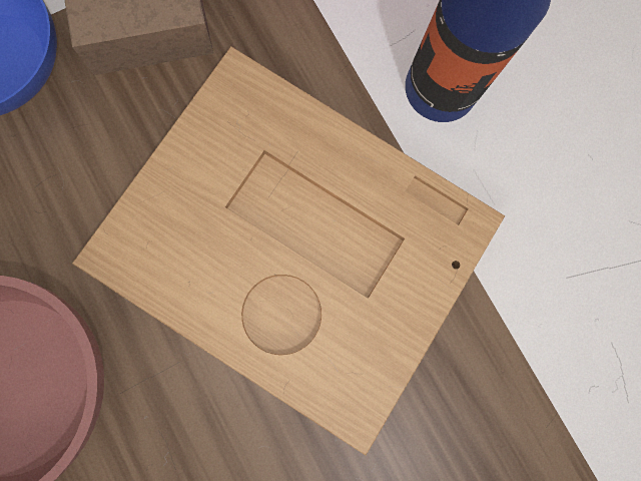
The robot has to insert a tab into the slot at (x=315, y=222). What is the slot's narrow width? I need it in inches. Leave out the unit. 1.5
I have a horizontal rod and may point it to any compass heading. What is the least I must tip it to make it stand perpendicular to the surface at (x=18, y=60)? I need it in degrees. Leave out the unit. 90
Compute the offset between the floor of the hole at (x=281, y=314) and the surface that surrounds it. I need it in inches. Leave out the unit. 0.3
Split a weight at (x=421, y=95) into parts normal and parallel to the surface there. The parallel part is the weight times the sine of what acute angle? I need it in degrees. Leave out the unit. 89
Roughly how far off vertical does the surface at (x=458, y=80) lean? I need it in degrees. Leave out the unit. 0
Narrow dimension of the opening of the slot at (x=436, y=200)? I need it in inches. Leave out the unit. 0.4
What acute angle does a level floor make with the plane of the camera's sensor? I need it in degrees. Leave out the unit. 10
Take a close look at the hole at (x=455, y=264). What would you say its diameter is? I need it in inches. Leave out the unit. 0.2
